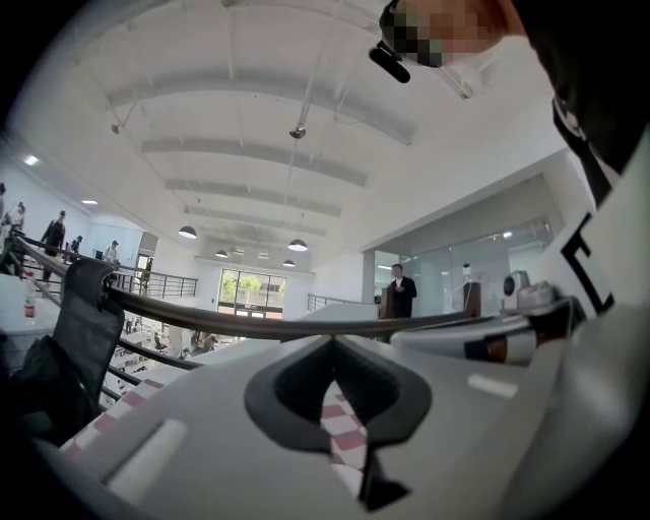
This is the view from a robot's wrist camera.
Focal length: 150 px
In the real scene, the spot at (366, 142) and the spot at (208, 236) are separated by 20.3 ft, point to point.
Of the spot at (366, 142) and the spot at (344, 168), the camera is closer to the spot at (366, 142).
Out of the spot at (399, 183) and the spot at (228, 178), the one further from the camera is the spot at (228, 178).
